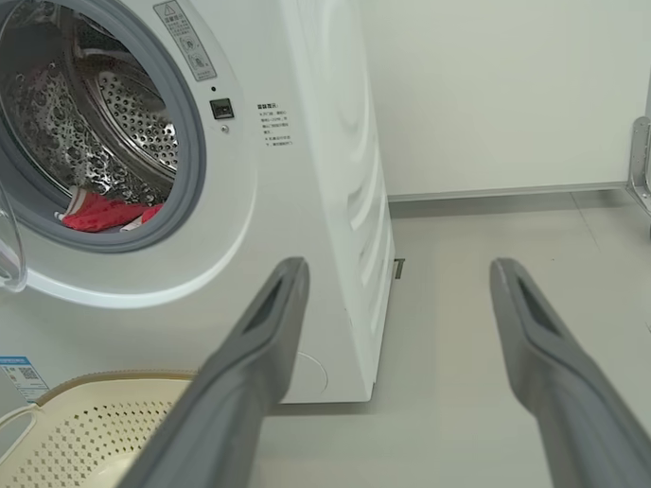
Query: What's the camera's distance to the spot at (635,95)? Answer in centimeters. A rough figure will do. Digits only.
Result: 92
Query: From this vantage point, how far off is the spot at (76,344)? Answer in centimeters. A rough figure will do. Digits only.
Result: 70
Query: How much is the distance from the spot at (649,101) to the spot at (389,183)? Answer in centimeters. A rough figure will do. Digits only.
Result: 59
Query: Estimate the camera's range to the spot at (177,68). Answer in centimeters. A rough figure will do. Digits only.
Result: 50
